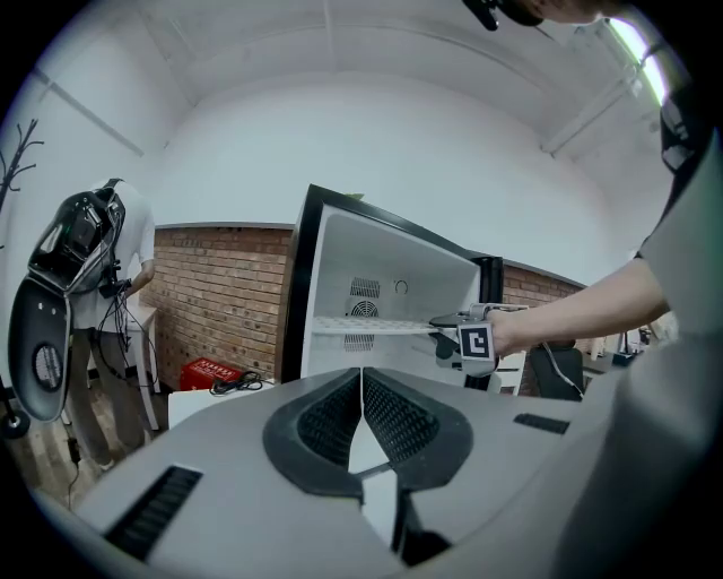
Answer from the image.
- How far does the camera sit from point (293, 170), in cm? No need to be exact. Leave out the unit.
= 85
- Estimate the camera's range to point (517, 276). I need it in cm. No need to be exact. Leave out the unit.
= 97
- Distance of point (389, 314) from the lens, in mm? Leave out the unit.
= 487
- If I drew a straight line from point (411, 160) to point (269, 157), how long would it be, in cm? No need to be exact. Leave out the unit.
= 89
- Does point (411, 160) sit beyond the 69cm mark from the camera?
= yep
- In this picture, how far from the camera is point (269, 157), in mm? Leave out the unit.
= 854
